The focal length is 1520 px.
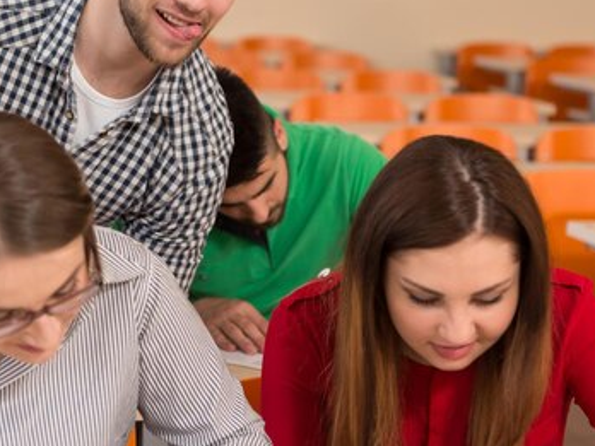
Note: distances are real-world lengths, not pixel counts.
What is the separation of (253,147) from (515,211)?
930 millimetres

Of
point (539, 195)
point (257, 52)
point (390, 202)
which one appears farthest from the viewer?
point (257, 52)

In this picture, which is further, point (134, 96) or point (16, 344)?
point (134, 96)

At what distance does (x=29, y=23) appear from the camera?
92.1 inches

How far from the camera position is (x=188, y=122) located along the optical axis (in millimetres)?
2399

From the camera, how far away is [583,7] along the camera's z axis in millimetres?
10147

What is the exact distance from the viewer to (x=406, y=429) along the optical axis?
2010 millimetres

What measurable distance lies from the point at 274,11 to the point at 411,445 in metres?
7.82

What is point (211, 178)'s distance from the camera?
244 centimetres

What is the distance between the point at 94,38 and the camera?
2.33m

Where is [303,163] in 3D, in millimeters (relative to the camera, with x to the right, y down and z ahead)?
(12, -122, 3079)

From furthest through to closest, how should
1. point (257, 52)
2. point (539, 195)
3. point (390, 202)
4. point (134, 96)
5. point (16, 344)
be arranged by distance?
point (257, 52), point (539, 195), point (134, 96), point (390, 202), point (16, 344)

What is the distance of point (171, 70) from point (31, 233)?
915 millimetres

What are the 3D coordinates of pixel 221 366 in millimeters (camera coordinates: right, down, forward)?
(-91, 171, 1807)

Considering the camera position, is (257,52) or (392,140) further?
(257,52)

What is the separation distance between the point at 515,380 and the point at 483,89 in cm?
783

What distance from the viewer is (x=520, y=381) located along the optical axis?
190cm

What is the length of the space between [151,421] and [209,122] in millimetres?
733

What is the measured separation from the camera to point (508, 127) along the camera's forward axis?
224 inches

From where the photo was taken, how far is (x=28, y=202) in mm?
1495

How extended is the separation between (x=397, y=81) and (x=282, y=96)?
1.26m

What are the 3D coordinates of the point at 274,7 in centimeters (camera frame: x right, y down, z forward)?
(-15, -137, 966)
